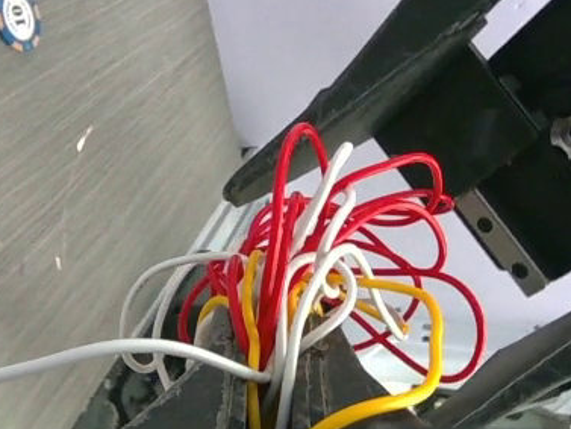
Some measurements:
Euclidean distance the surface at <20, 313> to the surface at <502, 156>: 29cm
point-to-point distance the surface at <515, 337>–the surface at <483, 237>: 61cm
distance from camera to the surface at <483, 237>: 23cm
